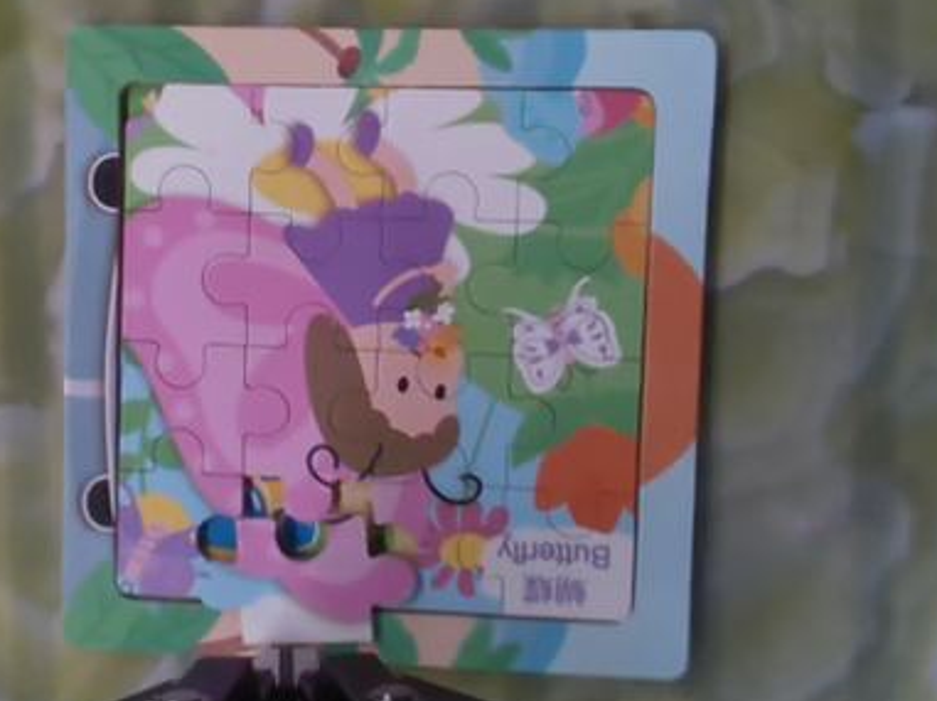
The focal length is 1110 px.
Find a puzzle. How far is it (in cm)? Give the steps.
Position in the image: (407, 289)
Edge pixels: (392, 35), (392, 645)
Size in the image = 645 - 35 = 610 px
Real size: about 14.3 cm
Distance from the camera = focal length * real size / size in the image = 1110 * 14.3 / 610 = 26.0 cm
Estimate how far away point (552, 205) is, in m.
0.256
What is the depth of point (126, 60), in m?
0.260
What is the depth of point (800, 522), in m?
0.262
